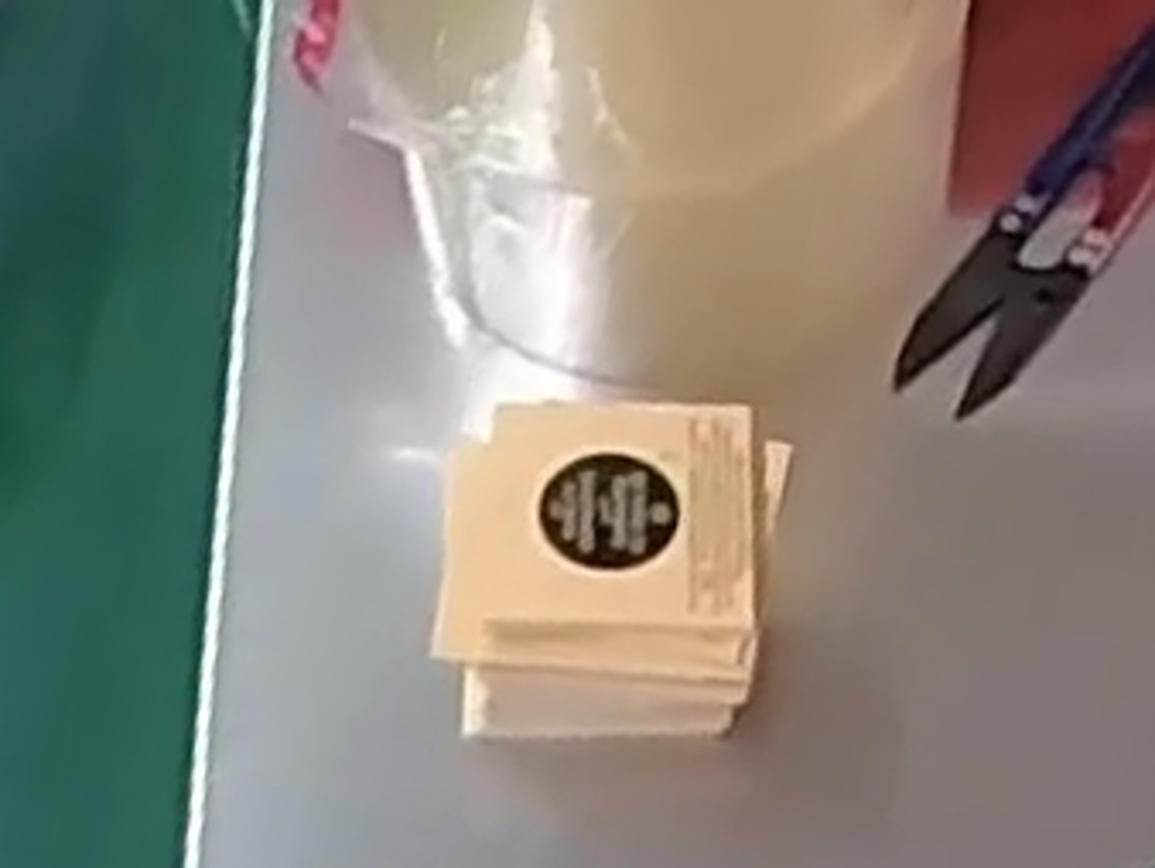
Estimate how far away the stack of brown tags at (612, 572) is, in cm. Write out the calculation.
Opposite edges: (438, 572), (766, 572)
Real size ≈ 5.6 cm
Size in the image = 766 - 438 = 328 px
Focal length ≈ 2450 px
Depth = focal length × real size / size in the image = 2450 × 5.6 / 328 = 41.8 cm
